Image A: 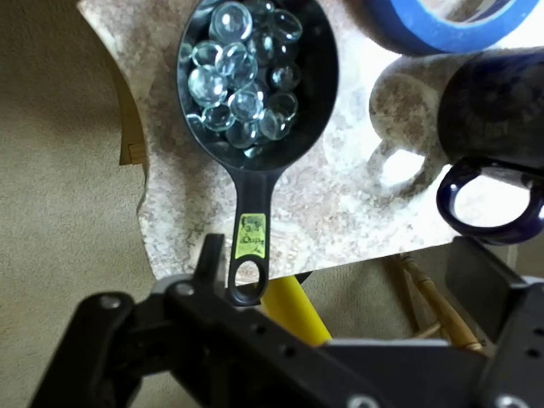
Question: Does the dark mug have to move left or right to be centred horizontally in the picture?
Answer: left

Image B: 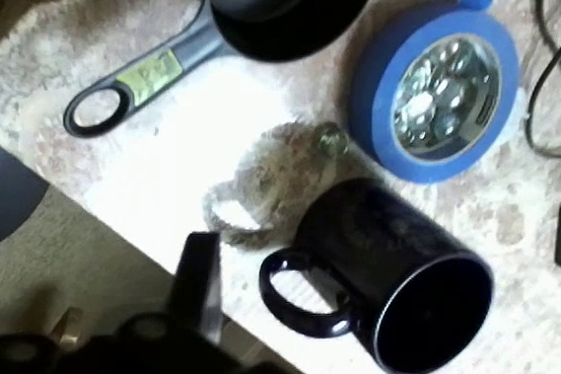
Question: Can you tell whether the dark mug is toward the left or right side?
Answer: right

